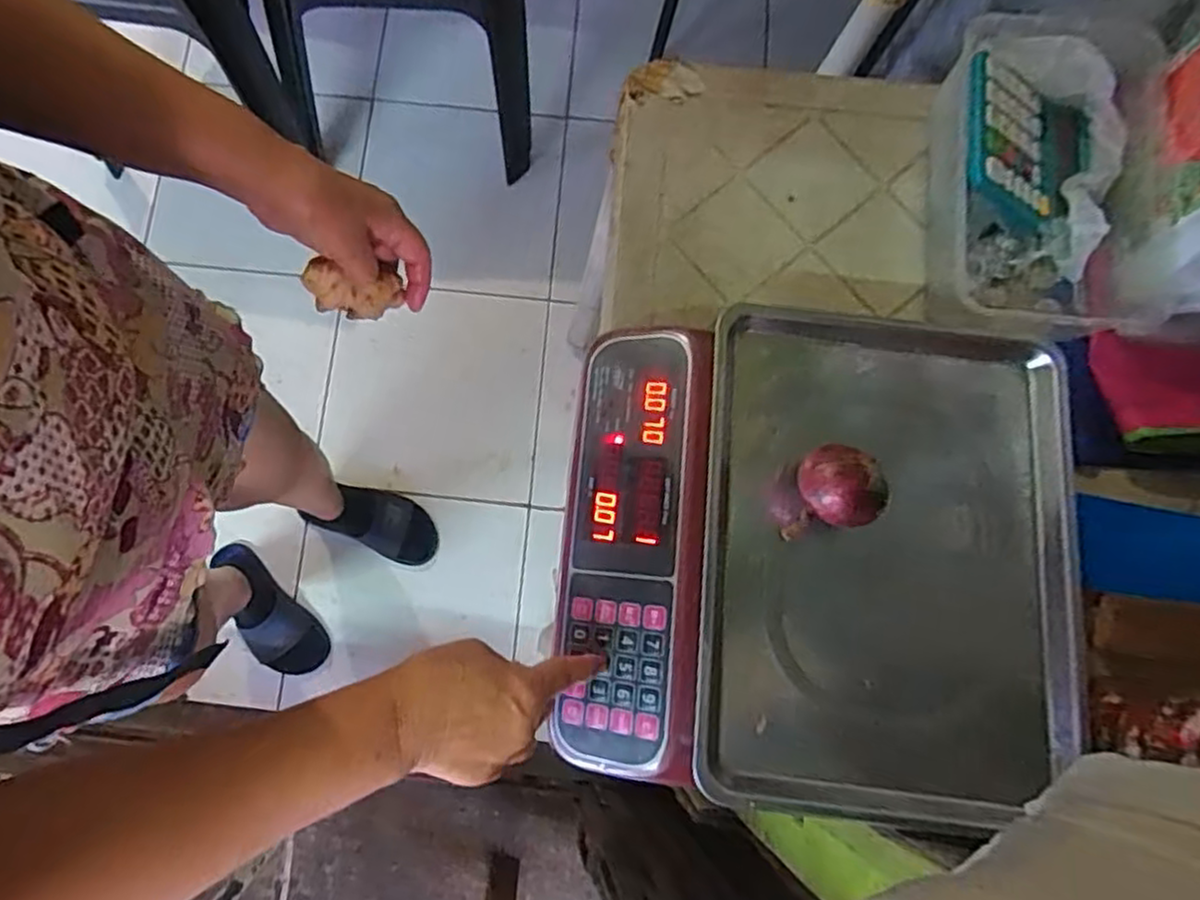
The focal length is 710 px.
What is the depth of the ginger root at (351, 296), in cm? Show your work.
Edge pixels: (301, 281), (404, 297)
Real span ≈ 7.6 cm
Span in pixels = √((404 - 301)² + (297 - 281)²) = 104 px
Depth = focal length · real span / span in pixels = 710 · 7.6 / 104 = 51.9 cm
